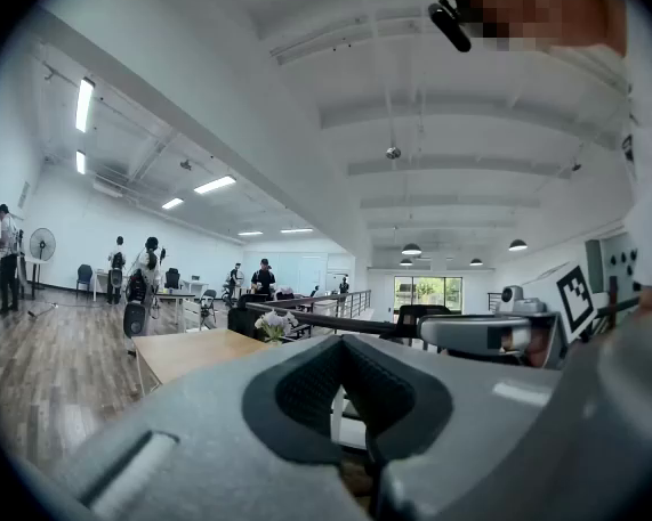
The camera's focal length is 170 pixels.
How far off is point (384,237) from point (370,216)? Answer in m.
Approx. 1.18 meters.
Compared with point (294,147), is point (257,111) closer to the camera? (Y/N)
Y.
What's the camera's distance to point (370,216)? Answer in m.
Approx. 5.54 meters.
